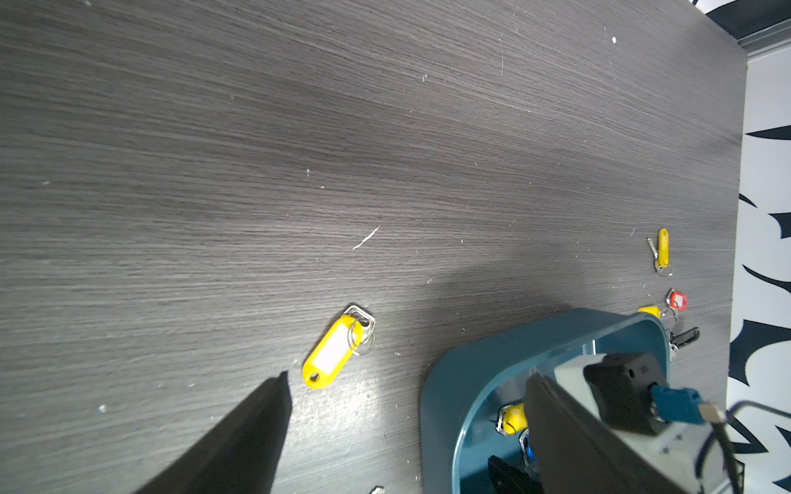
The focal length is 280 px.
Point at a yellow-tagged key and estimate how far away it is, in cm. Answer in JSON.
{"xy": [328, 359], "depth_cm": 18.3}
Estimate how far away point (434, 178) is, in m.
0.22
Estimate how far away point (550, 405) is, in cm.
8.0
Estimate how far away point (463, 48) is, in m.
0.23
